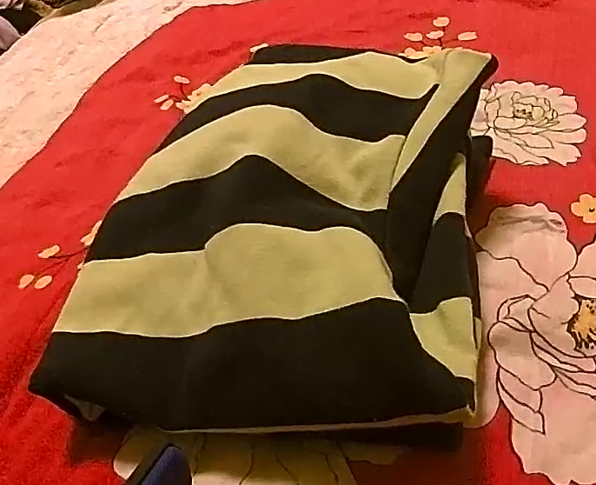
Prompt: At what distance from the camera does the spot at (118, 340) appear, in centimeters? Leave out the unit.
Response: 23

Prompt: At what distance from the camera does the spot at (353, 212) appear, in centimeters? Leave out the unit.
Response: 24

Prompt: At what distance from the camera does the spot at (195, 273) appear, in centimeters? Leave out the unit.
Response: 24

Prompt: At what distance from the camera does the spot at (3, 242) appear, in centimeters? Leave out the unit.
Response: 40

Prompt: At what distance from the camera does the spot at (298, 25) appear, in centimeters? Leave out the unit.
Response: 55

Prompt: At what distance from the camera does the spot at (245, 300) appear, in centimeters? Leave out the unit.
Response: 20

